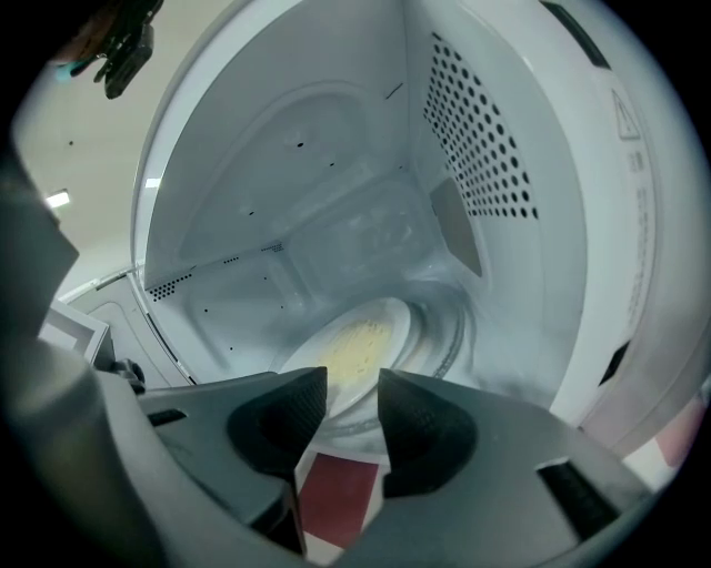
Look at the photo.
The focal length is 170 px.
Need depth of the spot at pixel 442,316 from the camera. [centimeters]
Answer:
15.3 centimeters
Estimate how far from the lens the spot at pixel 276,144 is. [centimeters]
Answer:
9.4 centimeters
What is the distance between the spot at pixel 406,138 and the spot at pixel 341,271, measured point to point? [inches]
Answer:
9.4 inches
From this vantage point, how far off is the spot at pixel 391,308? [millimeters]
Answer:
174 millimeters
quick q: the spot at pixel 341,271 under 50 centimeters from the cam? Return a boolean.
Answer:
True
